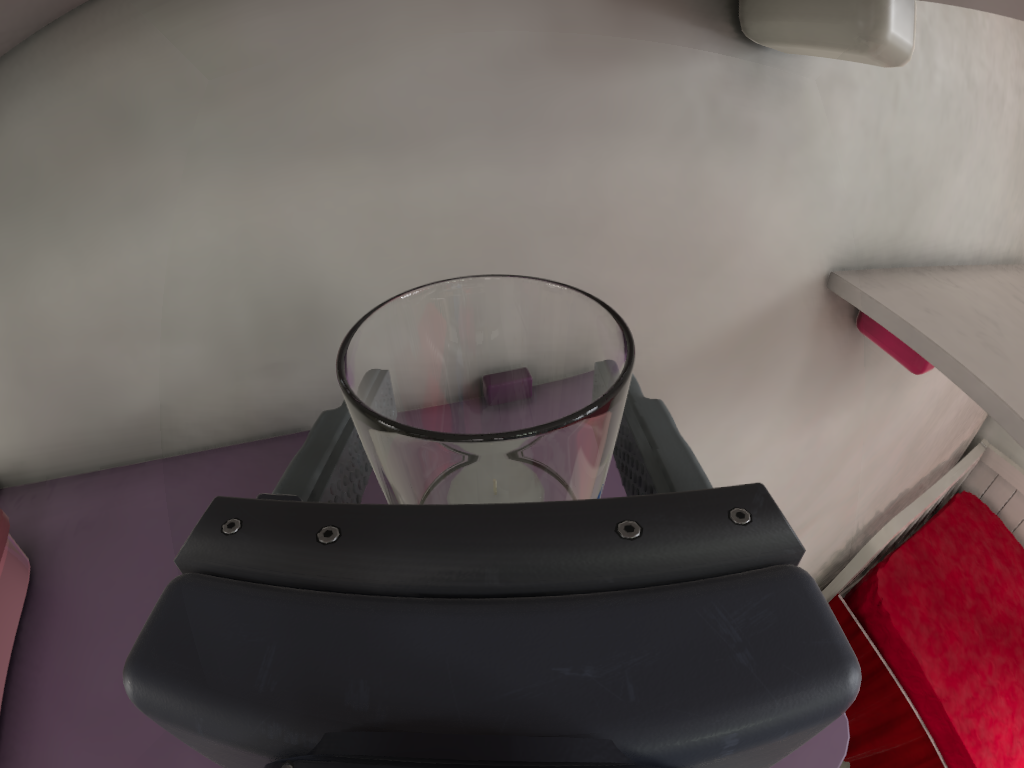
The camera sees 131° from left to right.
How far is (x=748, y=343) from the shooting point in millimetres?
326

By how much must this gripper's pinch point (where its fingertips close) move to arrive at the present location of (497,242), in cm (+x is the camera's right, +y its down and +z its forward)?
(-0.1, -7.5, 6.1)

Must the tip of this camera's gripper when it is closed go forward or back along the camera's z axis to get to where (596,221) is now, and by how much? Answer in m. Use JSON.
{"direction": "forward", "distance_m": 0.068}

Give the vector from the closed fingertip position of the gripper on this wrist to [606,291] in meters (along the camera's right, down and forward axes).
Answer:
(0.064, -0.057, 0.098)

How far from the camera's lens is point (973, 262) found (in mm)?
390

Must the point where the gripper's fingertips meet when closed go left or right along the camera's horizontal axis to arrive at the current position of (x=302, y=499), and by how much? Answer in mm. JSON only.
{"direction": "left", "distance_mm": 42}

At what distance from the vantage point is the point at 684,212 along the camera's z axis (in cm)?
24.2

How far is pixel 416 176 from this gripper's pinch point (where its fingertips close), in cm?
11.0

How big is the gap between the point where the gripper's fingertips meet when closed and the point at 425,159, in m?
0.12

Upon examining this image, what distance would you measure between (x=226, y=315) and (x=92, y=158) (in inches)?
4.55

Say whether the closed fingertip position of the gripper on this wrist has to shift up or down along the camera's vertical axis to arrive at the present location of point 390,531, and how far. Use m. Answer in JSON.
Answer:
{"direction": "down", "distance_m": 0.023}

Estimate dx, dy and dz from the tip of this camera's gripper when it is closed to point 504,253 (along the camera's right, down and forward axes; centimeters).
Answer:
(0.3, -7.0, 6.6)

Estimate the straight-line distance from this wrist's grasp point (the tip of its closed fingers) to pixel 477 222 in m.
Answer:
0.10

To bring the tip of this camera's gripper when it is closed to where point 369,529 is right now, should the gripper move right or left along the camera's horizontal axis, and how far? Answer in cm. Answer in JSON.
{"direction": "left", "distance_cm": 1.7}

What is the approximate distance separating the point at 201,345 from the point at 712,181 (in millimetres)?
310

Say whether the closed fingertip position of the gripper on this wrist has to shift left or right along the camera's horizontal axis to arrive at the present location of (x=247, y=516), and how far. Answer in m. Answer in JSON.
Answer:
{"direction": "left", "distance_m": 0.043}

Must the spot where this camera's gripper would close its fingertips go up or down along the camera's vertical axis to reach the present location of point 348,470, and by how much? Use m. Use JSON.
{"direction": "down", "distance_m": 0.022}

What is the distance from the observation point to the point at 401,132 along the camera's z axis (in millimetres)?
178

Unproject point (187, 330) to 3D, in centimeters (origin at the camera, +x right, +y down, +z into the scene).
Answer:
(-17.6, -2.9, 19.8)

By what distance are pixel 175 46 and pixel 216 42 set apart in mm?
21
